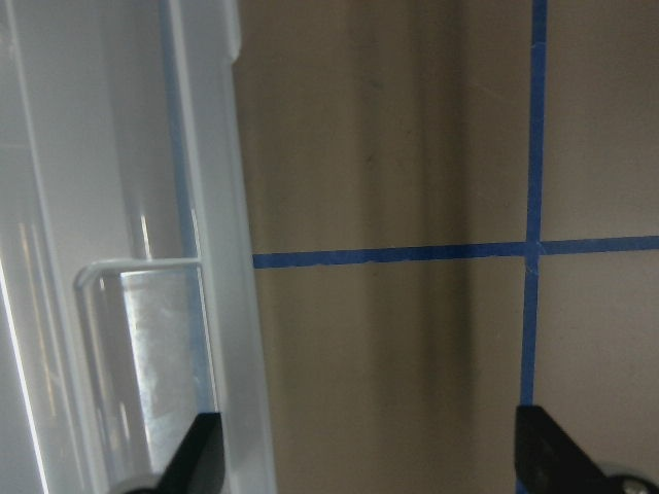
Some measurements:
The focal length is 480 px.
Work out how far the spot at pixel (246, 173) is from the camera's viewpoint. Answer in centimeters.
approximately 32.0cm
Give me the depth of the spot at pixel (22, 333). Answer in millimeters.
approximately 327mm
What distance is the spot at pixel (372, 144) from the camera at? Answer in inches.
approximately 12.6in
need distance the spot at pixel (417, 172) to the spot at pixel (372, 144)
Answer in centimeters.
approximately 3.6cm
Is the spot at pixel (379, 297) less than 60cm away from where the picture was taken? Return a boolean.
true
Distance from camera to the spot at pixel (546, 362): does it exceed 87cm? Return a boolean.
false
